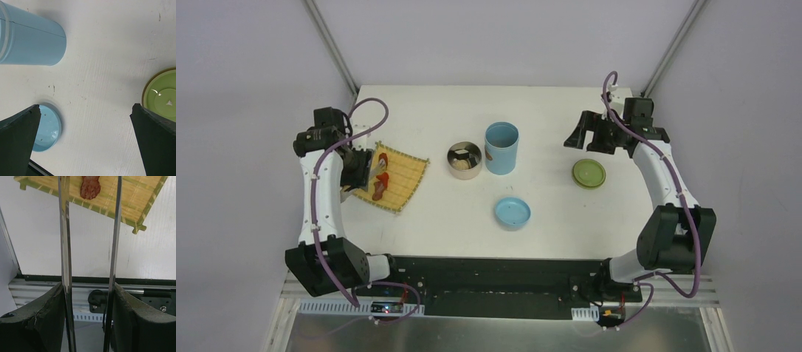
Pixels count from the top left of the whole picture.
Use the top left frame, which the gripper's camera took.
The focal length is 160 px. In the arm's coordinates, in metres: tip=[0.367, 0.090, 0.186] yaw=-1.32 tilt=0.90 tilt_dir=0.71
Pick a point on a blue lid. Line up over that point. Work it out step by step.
Blue lid: at (49, 128)
Spot straight below the gripper: (130, 91)
Gap right in the picture ≈ -0.198 m
Gap up in the picture ≈ -0.105 m
Picture right, in the arm's axes = (cos(yaw), sin(yaw)) = (cos(-1.32), sin(-1.32)) = (0.248, -0.969)
Picture up, in the arm's axes = (-sin(yaw), cos(yaw)) = (0.969, 0.248)
Move = gap right * picture right + gap up * picture up = -0.198 * (0.248, -0.969) + (-0.105) * (0.969, 0.248) = (-0.151, 0.166) m
Target = tip + move = (0.367, 0.090) + (-0.151, 0.166) = (0.216, 0.256) m
Distance to move = sqrt((-0.151)^2 + 0.166^2) = 0.224 m
Lined up before the move (within 0.02 m)? 0.224 >= 0.02, so no
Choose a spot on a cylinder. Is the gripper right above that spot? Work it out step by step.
Cylinder: at (15, 36)
Spot straight below the gripper: (130, 91)
Gap right in the picture ≈ -0.144 m
Gap up in the picture ≈ 0.088 m
Picture right, in the arm's axes = (cos(yaw), sin(yaw)) = (cos(-1.32), sin(-1.32)) = (0.248, -0.969)
Picture up, in the arm's axes = (-sin(yaw), cos(yaw)) = (0.969, 0.248)
Move = gap right * picture right + gap up * picture up = -0.144 * (0.248, -0.969) + 0.088 * (0.969, 0.248) = (0.050, 0.161) m
Target = tip + move = (0.367, 0.090) + (0.050, 0.161) = (0.417, 0.251) m
Distance to move = sqrt(0.050^2 + 0.161^2) = 0.169 m
Lined up (within 0.02 m)? 0.169 >= 0.02, so no
